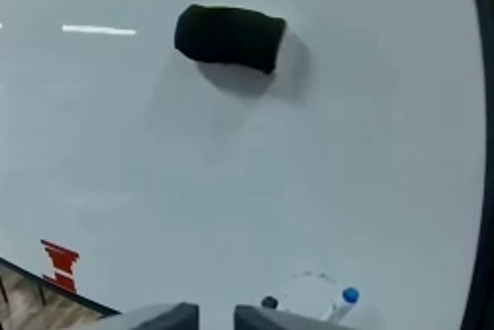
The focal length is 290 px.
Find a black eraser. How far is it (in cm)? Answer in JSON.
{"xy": [230, 38], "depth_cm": 27.7}
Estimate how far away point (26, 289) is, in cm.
214.1
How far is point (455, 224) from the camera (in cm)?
23.7
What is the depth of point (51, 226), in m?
0.529
